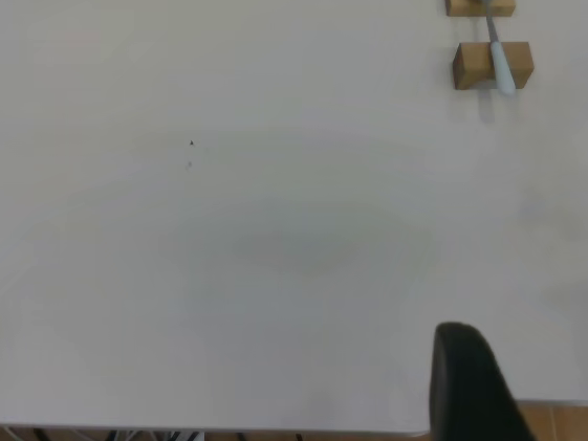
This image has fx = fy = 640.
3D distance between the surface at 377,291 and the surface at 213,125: 21 cm
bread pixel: Not visible
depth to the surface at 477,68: 55 cm
